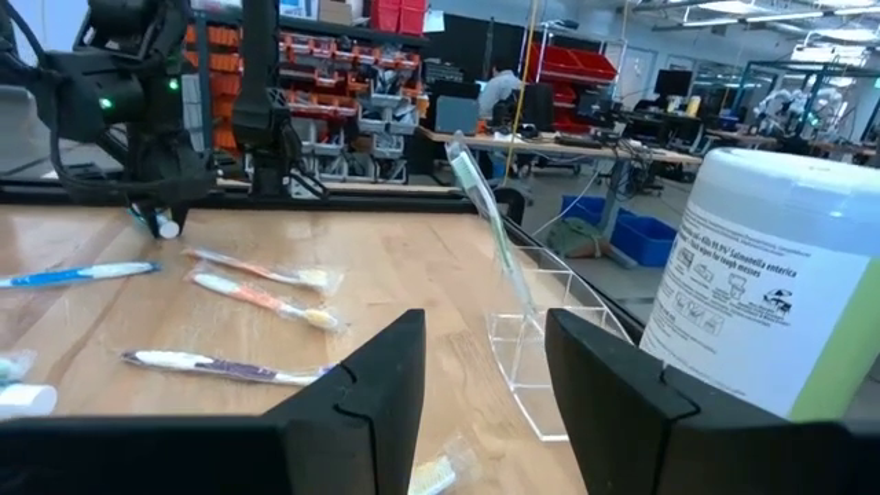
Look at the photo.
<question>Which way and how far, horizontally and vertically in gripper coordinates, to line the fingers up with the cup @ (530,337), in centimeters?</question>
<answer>It's 7.6 centimeters to the right and 18.0 centimeters down.</answer>
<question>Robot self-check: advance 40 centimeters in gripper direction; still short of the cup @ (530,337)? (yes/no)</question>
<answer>no</answer>
